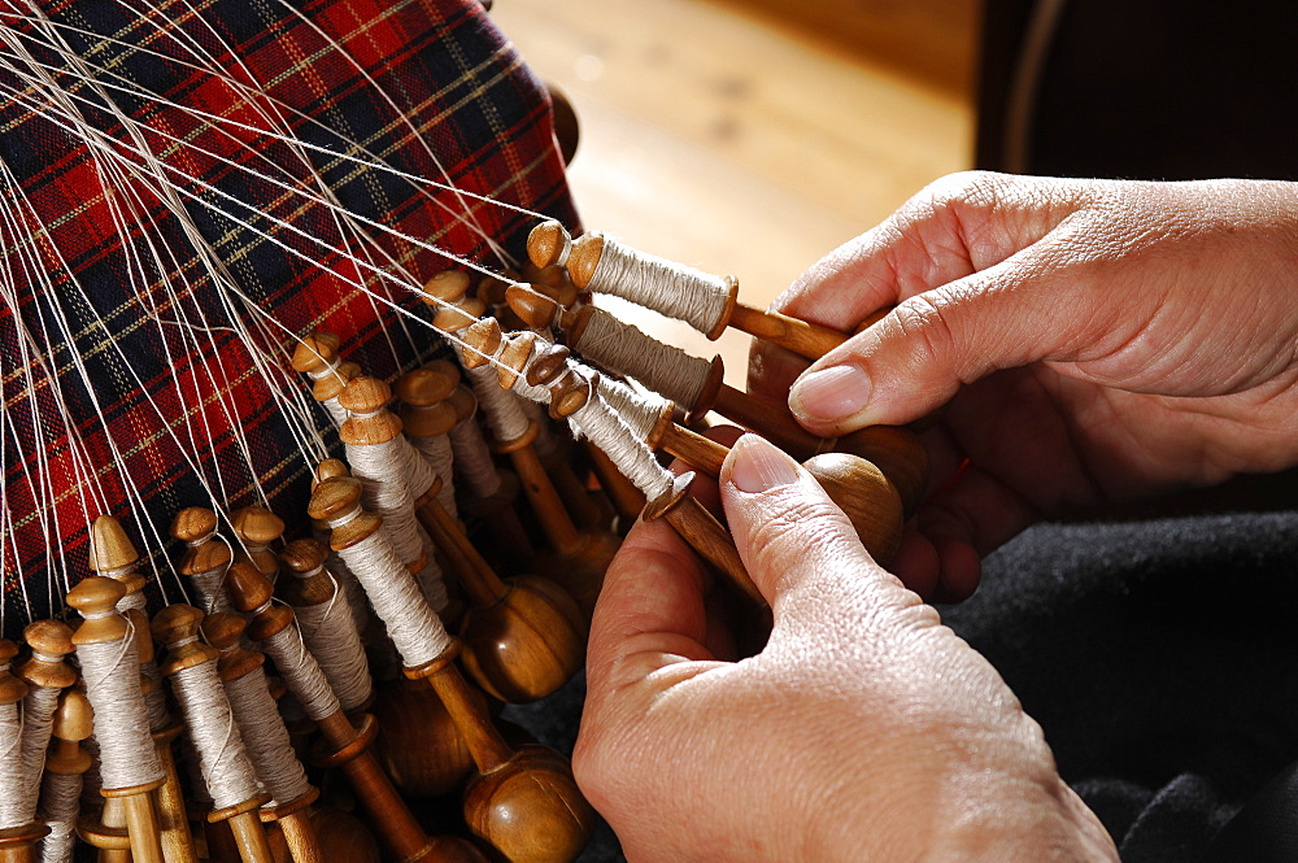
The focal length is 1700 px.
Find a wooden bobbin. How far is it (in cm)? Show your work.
Pixel: (772, 417)
Endpoints: (508, 300), (924, 479)
Apparent span = sqrt((924 - 508)^2 + (479 - 300)^2) = 453 px
True span: about 9.4 cm
Distance = focal length * true span / apparent span = 1700 * 9.4 / 453 = 35.3 cm
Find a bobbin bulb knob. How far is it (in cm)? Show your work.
Pixel: (862, 500)
Endpoints: (826, 453), (897, 545)
Apparent span = sqrt((897 - 826)^2 + (545 - 453)^2) = 116 px
True span: about 2.3 cm
Distance = focal length * true span / apparent span = 1700 * 2.3 / 116 = 33.7 cm
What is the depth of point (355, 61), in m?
0.342
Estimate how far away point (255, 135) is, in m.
0.331
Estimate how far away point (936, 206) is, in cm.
38.8
